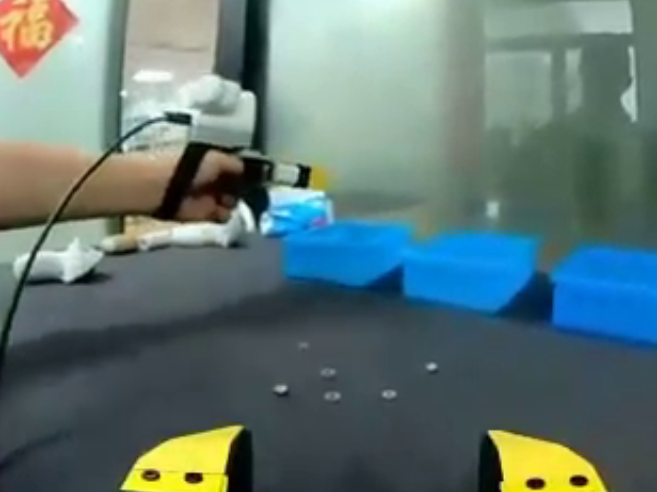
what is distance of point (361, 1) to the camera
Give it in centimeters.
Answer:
80 cm
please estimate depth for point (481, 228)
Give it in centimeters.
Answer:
71 cm
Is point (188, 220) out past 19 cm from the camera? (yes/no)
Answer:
yes
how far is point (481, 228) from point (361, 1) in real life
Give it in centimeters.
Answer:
50 cm
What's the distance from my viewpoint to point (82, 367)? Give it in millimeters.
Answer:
307 mm
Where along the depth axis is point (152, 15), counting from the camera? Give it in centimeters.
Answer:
147 cm
